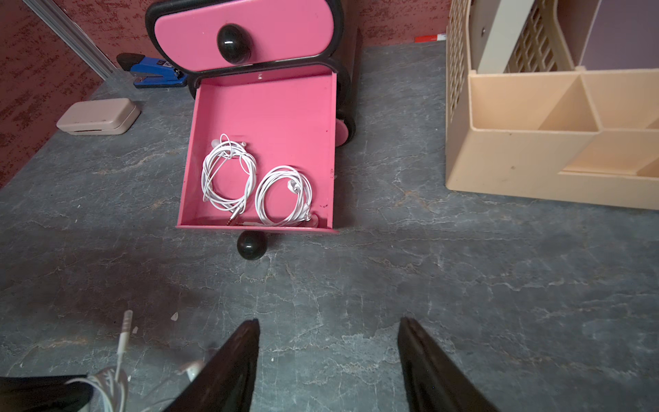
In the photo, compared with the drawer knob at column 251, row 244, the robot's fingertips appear lower.
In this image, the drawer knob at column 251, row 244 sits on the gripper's left.
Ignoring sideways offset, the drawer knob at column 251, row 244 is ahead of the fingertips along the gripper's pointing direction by 12.3 cm.
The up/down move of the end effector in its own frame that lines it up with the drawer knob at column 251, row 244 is 5.0 cm down.
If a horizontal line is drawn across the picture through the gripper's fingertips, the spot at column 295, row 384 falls below it.
